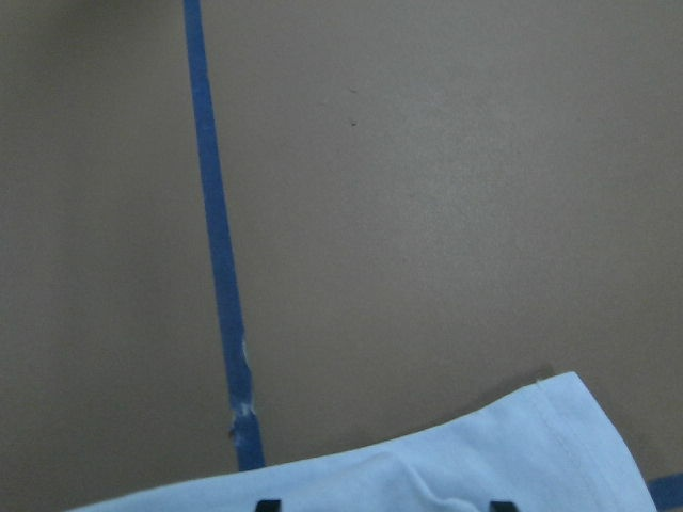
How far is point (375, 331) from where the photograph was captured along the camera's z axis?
0.204m

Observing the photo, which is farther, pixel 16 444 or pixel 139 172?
pixel 139 172

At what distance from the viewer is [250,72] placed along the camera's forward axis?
0.877ft

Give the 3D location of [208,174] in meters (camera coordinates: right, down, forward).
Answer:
(-0.066, -0.039, 0.243)

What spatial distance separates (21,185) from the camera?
24.9 cm

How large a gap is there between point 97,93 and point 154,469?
199 mm

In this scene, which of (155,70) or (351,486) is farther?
(155,70)

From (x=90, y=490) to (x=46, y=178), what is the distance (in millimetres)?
152

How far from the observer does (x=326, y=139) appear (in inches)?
9.67

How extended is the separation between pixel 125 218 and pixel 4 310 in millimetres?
66

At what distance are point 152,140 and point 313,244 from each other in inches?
4.15

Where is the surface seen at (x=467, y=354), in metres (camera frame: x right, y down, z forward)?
(0.050, 0.040, 0.197)

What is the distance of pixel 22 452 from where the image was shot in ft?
0.639

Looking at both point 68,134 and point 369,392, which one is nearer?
point 369,392

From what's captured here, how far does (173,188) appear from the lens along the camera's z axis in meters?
0.241

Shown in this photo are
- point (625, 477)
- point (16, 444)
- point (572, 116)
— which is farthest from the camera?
point (572, 116)

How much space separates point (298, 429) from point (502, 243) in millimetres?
116

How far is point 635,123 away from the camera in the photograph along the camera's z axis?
0.772 feet

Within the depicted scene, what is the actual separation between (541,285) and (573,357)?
0.031m

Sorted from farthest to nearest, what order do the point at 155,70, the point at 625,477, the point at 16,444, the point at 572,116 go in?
1. the point at 155,70
2. the point at 572,116
3. the point at 16,444
4. the point at 625,477

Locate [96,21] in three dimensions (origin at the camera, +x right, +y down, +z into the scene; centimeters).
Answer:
(-14.7, -13.9, 29.3)

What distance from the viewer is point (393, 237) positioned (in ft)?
0.725

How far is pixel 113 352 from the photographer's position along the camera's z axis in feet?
0.686
